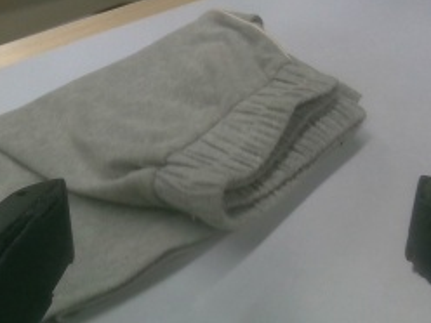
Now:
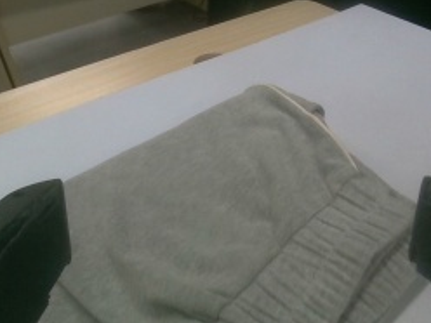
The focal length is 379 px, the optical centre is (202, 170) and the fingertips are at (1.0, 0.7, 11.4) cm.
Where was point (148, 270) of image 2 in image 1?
[106, 142]
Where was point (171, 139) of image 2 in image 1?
[129, 62]
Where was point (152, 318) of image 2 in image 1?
[111, 180]
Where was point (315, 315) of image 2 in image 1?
[249, 153]
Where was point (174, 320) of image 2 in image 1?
[129, 174]
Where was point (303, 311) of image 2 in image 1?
[239, 152]
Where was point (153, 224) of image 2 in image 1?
[113, 118]
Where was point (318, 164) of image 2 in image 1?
[257, 58]
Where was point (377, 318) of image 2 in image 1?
[308, 163]
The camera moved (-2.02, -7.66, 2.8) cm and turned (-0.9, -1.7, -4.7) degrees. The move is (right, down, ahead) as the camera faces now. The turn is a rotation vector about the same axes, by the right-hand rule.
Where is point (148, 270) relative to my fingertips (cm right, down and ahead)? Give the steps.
Same point in image 1: (106, 142)
Lens distortion: small
Without the rotation = (106, 142) rotated by (0.9, 1.7, 4.7) degrees = (121, 129)
Disparity in y = 129 - 270 = -141 px
Pixels from centre = 129 - 170 = -41 px
Depth = (focal length × move down - pixels from centre × move ahead) / disparity = (379 × (-7.66) - (-41) × 2.8) / (-141) = (-2903.14 - (-114.8)) / (-141) = -2788.34 / (-141) = 19.8 cm
Right of the camera = (x - centre x) × depth / focal length = (148 - 202) × 19.8 / 379 = -2.8 cm
Down from the camera = (y - centre y) × depth / focal length = (270 - 170) × 19.8 / 379 = 5.2 cm
From the fingertips = (right, down, depth) - fingertips = (-2.8, 5.2, 19.8) - (1.0, 0.7, 11.4) = (-3.8, 4.5, 8.4) cm
Is that point where the fingertips would close? no
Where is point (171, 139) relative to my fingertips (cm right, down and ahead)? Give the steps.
Same point in image 1: (129, 62)
Lens distortion: small
Without the rotation = (129, 62) rotated by (0.9, 1.7, 4.7) degrees = (150, 51)
Disparity in y = 51 - 139 = -88 px
Pixels from centre = 51 - 170 = -119 px
Depth = (focal length × move down - pixels from centre × move ahead) / disparity = (379 × (-7.66) - (-119) × 2.8) / (-88) = (-2903.14 - (-333.2)) / (-88) = -2569.94 / (-88) = 29.2 cm
Right of the camera = (x - centre x) × depth / focal length = (171 - 202) × 29.2 / 379 = -2.4 cm
Down from the camera = (y - centre y) × depth / focal length = (139 - 170) × 29.2 / 379 = -2.4 cm
From the fingertips = (right, down, depth) - fingertips = (-2.4, -2.4, 29.2) - (1.0, 0.7, 11.4) = (-3.4, -3.1, 17.8) cm
Is that point where the fingertips would close? no
